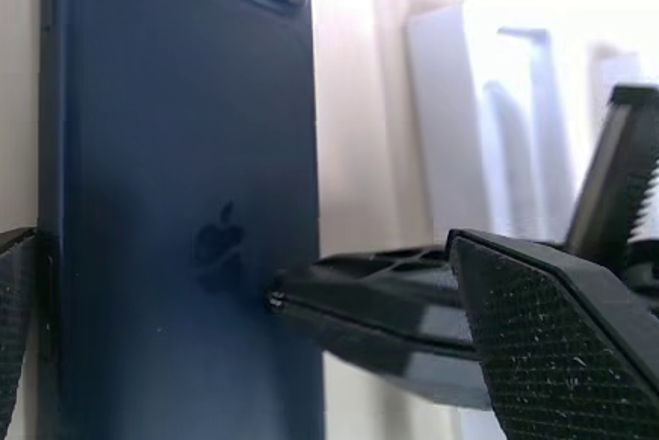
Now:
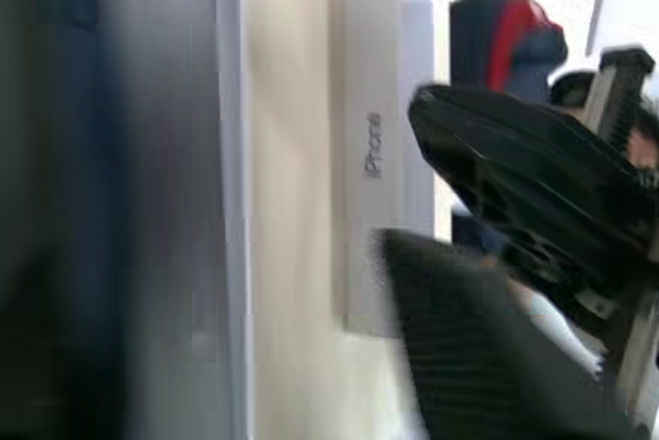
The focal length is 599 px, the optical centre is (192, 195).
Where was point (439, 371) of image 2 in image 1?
on the gripper
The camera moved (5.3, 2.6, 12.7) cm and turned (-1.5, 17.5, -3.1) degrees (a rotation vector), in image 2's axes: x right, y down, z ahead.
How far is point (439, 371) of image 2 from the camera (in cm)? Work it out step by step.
In image 1: it moves with the camera, so can't triangulate
Depth: about 7.8 cm
